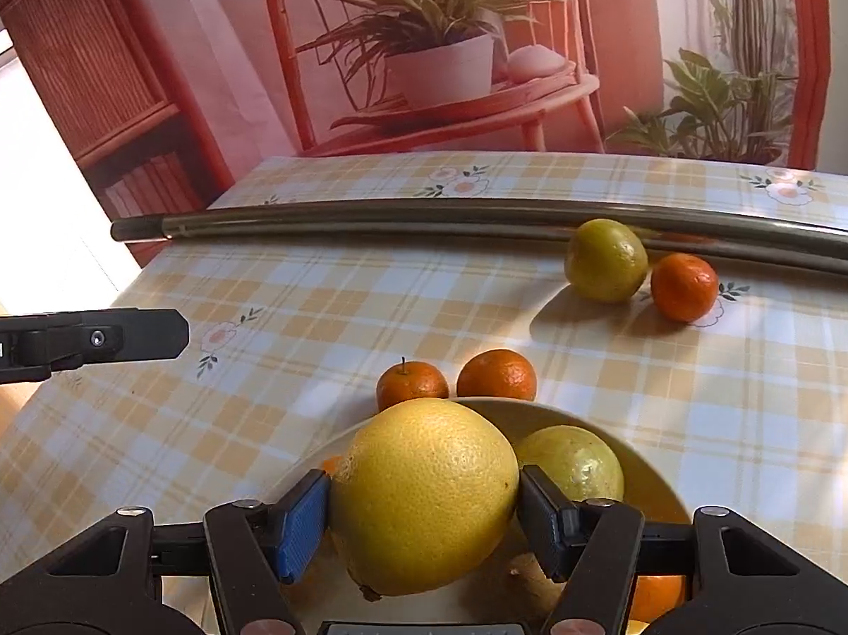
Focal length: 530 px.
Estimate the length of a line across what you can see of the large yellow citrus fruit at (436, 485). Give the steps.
Actual size: about 4.9 cm
Opposite edges: (335, 542), (510, 445)
Apparent size = sqrt((510 - 335)^2 + (542 - 445)^2) = 200 px
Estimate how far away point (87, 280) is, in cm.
109.7
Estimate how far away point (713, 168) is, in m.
0.366
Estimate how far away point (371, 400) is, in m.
0.286
